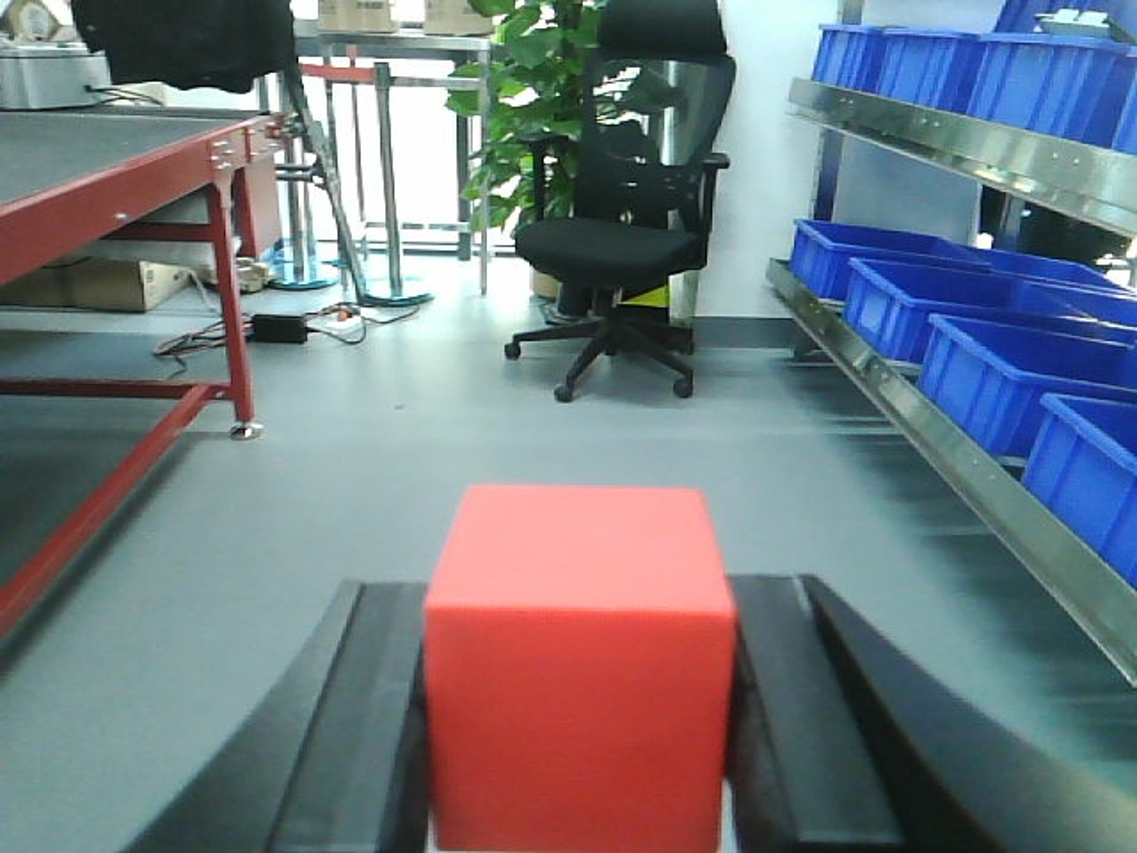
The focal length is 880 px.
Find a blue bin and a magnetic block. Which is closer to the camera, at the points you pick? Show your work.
Blue bin: pixel (1079, 471), depth ≈ 131.7 cm
Magnetic block: pixel (581, 617), depth ≈ 8.5 cm
Depths: 8.5 < 131.7
Closer: magnetic block
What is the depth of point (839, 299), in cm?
241.6
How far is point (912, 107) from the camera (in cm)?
187.4
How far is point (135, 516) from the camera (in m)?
1.98
